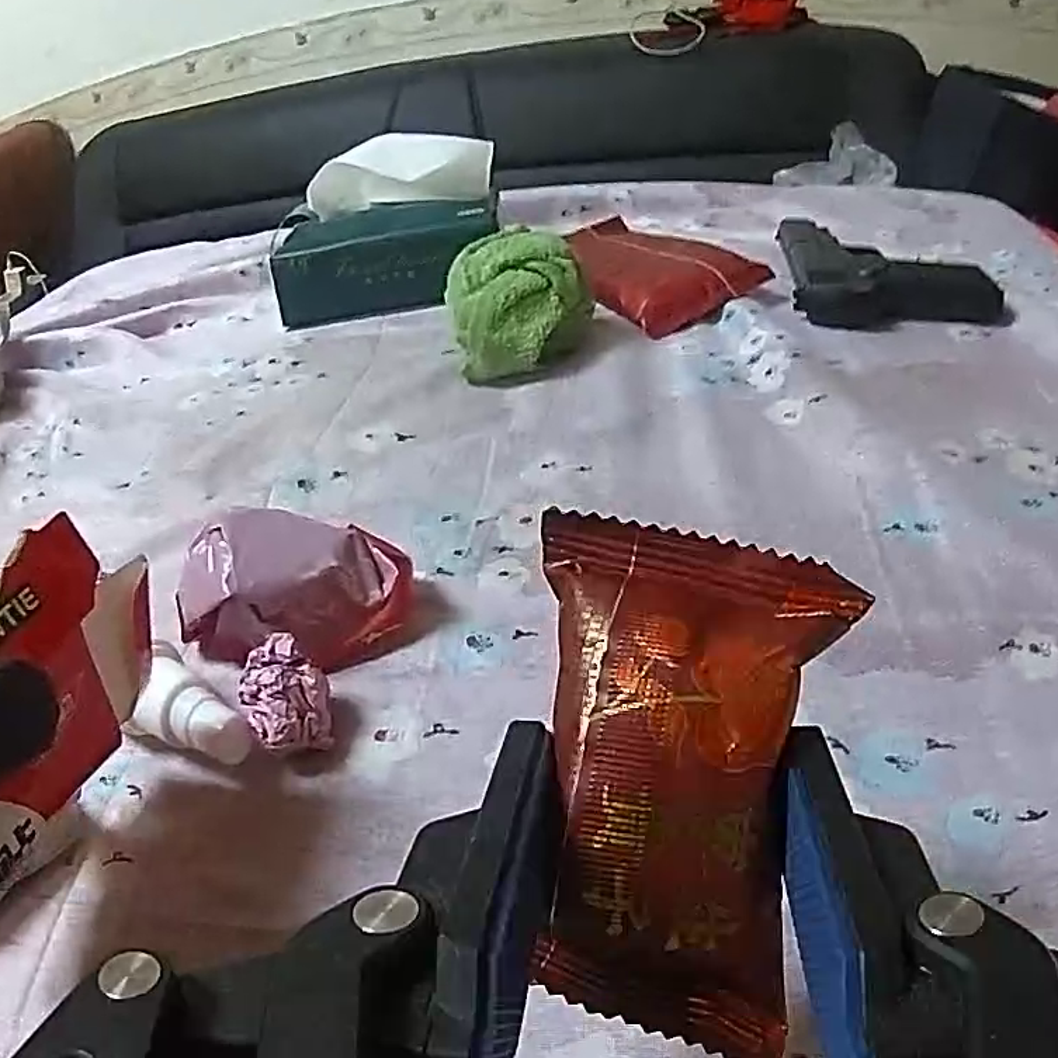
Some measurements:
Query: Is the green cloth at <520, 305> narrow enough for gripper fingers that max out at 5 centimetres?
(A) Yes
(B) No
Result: B
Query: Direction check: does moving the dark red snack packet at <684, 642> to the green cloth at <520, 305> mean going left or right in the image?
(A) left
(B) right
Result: A
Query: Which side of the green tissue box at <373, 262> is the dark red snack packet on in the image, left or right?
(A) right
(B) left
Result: A
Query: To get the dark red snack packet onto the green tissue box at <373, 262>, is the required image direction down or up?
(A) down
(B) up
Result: B
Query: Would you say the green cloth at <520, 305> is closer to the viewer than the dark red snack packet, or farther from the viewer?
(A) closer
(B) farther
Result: B
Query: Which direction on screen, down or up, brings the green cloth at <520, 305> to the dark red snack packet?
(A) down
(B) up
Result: A
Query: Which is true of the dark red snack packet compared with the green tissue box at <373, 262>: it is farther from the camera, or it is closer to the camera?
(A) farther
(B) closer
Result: B
